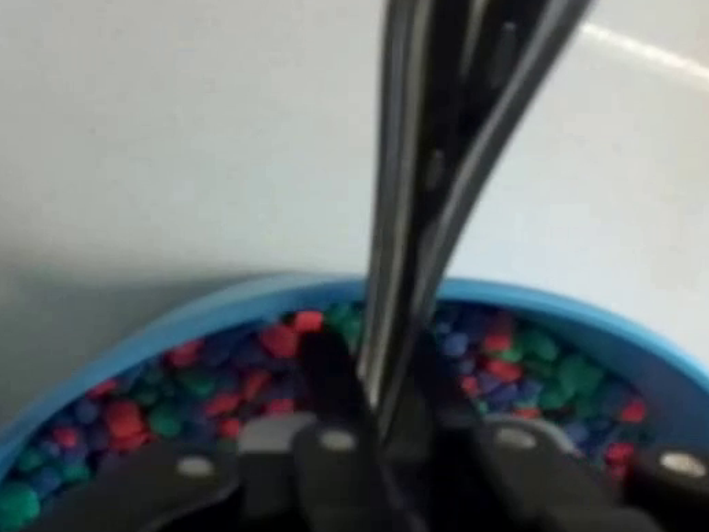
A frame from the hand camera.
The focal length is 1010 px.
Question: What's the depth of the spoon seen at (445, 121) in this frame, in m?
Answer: 0.13 m

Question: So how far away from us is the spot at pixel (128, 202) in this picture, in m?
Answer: 0.21 m

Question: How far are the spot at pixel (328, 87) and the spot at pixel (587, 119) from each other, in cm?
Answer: 6 cm

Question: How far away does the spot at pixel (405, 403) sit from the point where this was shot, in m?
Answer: 0.16 m

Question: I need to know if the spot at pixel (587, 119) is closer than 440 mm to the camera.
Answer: yes

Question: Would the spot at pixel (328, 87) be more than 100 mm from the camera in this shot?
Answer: yes

